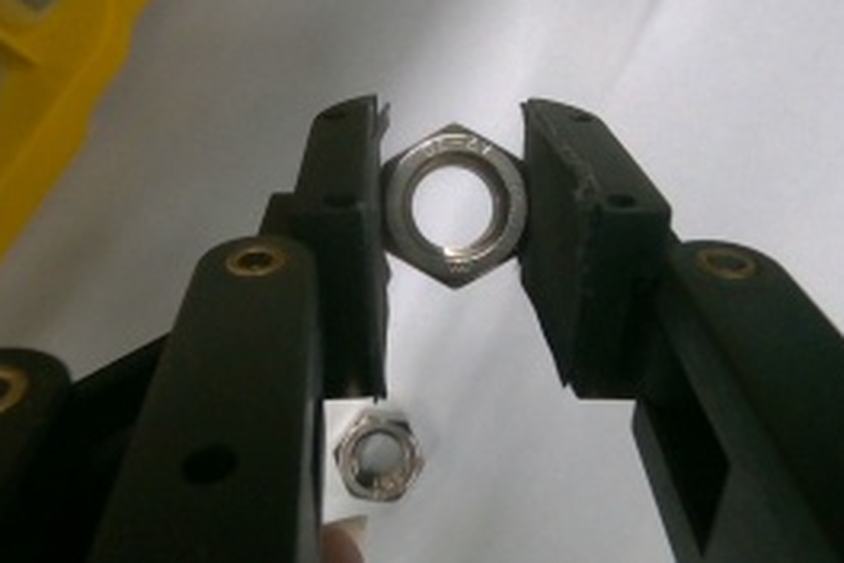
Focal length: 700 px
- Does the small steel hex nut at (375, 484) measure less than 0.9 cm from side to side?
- no
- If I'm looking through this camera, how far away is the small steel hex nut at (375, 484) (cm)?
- 18.3 cm
